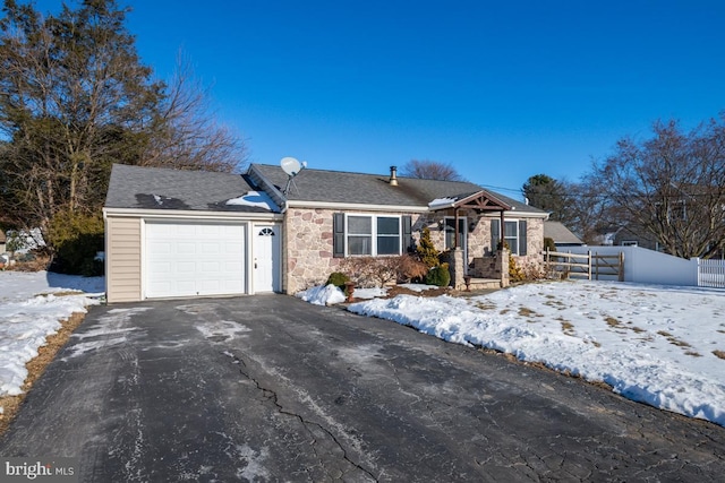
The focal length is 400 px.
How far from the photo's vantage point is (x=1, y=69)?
671 inches

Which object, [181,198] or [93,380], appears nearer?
[93,380]

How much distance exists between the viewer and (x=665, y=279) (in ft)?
53.5

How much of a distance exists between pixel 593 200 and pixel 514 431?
30.8m

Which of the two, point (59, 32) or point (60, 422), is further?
point (59, 32)

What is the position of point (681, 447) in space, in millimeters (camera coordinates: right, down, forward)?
(2598, 1679, 3297)

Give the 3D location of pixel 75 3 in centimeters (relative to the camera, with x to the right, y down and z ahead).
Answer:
(-1382, -1145, 1948)

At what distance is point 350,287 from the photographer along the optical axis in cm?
1097

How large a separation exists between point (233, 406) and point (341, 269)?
888 centimetres

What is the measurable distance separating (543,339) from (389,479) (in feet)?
14.5

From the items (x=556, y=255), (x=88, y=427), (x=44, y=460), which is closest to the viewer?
(x=44, y=460)

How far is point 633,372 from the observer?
16.0 feet

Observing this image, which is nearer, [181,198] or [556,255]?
[181,198]

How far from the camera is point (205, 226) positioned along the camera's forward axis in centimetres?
1167

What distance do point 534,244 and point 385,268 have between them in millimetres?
7249

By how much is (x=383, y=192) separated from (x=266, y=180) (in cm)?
414

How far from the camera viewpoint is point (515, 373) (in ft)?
16.8

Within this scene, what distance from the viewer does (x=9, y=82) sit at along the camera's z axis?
17.3 meters

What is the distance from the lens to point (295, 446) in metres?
3.26

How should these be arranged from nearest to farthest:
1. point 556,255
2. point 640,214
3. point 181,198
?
point 181,198
point 556,255
point 640,214

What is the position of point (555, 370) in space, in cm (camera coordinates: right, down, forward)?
(250, 167, 524)

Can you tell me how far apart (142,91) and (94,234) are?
26.7ft

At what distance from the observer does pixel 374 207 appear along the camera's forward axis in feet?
43.2
